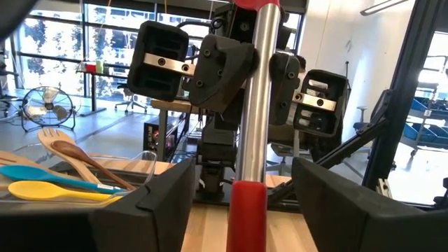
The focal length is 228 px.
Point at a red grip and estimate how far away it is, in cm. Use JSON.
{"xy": [247, 217], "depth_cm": 9.1}
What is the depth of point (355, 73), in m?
3.858
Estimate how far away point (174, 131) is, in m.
2.549
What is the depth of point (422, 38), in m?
0.419
